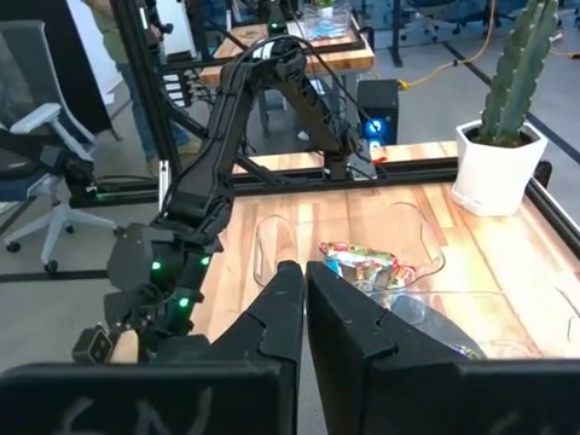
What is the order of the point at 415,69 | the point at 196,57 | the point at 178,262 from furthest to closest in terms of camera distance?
the point at 415,69 > the point at 196,57 > the point at 178,262

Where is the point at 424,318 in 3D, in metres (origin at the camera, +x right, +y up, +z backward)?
(0.194, -0.146, -0.578)

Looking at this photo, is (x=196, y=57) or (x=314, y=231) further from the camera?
(x=196, y=57)

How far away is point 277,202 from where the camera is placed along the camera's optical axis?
86.3cm

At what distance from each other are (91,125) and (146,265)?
10.680 feet

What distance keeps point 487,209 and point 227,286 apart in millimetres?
498

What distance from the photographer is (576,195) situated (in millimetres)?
2101

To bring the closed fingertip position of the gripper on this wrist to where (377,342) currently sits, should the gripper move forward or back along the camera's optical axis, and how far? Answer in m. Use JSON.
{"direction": "back", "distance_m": 0.045}

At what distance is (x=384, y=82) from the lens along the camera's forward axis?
7.802ft

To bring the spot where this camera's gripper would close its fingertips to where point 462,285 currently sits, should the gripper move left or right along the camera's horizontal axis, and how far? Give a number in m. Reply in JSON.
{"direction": "right", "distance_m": 0.262}

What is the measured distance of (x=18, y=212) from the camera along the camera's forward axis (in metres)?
2.542

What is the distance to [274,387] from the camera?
3.4cm

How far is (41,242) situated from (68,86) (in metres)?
1.405

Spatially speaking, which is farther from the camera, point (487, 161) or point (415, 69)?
point (415, 69)

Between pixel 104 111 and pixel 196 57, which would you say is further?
pixel 104 111

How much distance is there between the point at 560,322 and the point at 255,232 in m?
0.511

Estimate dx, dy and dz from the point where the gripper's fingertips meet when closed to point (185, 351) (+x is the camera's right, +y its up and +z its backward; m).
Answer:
(-0.130, -0.141, -0.353)

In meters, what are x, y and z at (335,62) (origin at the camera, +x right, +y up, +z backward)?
(0.192, 0.663, -1.680)

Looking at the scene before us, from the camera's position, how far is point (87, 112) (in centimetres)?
313.8

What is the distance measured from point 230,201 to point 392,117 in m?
1.806

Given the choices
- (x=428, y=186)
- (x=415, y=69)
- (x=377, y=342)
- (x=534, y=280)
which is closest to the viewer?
(x=377, y=342)

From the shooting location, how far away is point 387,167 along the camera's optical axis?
0.900m

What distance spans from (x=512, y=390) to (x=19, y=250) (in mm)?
2679

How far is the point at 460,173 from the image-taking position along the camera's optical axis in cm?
75.7

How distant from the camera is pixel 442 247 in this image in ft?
2.291

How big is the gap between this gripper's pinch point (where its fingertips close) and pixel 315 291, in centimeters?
2.2

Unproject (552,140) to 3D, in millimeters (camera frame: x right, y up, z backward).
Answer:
(1691, 495, -2582)
